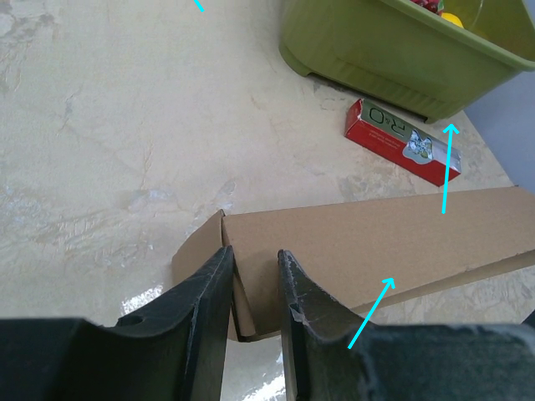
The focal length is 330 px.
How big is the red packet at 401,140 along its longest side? It's 19.3 centimetres long.
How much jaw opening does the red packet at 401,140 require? 6.1 centimetres
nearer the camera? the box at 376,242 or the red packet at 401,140 The box sits closer.
